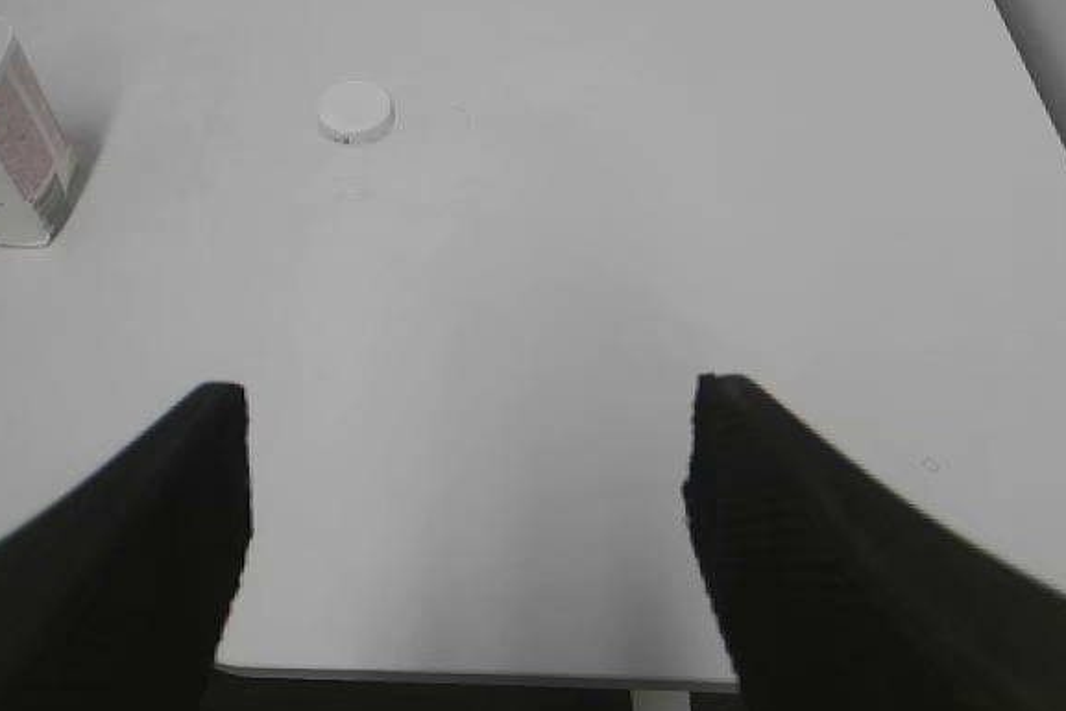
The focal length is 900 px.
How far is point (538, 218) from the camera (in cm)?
43.5
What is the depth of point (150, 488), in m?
0.089
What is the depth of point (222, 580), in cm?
10.9
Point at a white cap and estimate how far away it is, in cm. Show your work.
Position in the image: (355, 108)
Edges: (320, 112), (394, 112)
Size in pixels = 394 − 320 = 74 px
Actual size ≈ 3.8 cm
Depth = focal length × actual size / size in pixels = 900 × 3.8 / 74 = 46.2 cm
